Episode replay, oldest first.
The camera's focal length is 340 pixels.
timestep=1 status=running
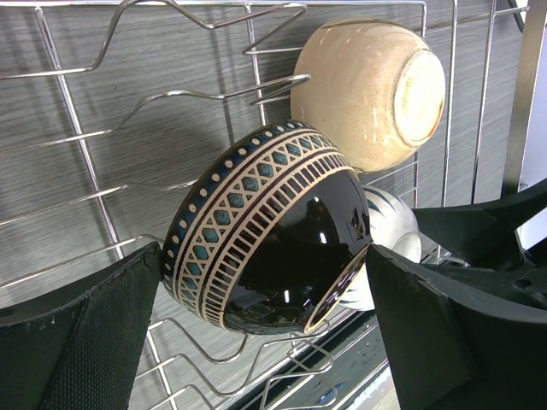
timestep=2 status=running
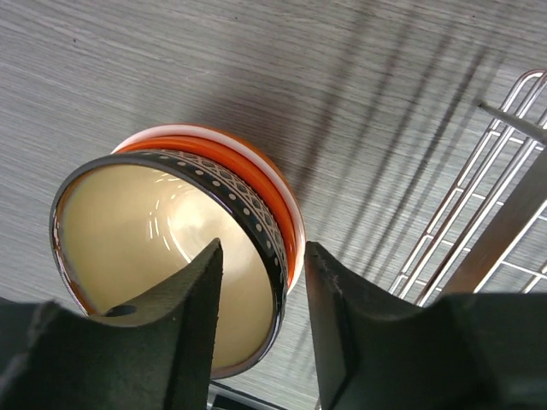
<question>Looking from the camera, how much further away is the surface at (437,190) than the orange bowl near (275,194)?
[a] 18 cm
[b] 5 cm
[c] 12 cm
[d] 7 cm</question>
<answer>b</answer>
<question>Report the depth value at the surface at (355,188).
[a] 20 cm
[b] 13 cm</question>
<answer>a</answer>
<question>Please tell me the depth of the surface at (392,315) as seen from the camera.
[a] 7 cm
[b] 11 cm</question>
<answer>a</answer>
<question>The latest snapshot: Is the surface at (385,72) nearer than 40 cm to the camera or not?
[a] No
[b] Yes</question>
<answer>b</answer>
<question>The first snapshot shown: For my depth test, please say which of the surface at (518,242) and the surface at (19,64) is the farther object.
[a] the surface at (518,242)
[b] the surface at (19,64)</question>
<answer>a</answer>
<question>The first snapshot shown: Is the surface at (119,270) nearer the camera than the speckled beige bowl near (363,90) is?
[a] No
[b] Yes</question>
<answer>b</answer>
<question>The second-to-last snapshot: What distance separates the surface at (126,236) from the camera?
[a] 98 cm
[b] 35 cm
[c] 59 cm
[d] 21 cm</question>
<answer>d</answer>
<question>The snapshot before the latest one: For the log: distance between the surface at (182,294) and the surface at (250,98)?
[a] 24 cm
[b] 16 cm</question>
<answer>b</answer>
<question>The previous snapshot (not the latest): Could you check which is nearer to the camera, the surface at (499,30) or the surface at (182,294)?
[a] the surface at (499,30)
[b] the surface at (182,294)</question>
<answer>b</answer>
